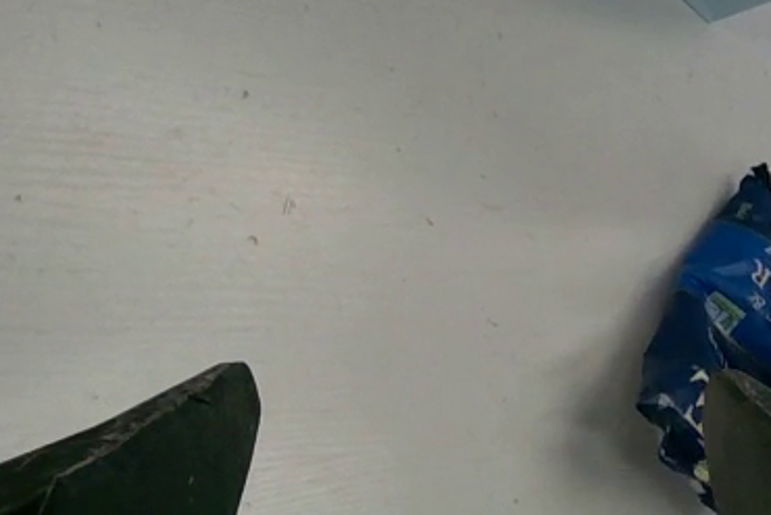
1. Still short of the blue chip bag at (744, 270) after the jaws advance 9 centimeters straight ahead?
Yes.
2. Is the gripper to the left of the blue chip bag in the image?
Yes.
